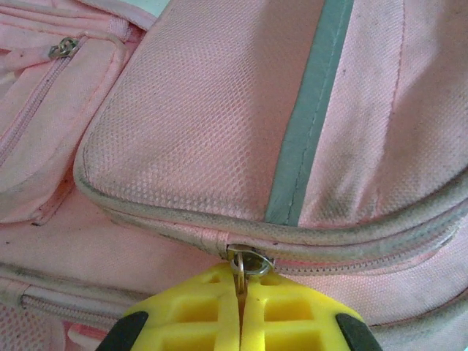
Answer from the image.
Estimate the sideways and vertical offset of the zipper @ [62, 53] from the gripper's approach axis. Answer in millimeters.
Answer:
left: 95 and up: 64
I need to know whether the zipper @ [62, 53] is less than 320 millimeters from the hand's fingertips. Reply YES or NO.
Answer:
YES
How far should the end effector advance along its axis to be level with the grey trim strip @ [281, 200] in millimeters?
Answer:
6
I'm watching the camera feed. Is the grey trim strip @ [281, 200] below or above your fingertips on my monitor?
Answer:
above
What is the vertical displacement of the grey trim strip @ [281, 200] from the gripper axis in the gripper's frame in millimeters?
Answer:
up: 27
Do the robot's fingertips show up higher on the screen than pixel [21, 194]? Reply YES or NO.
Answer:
NO
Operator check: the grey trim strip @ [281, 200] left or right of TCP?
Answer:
right
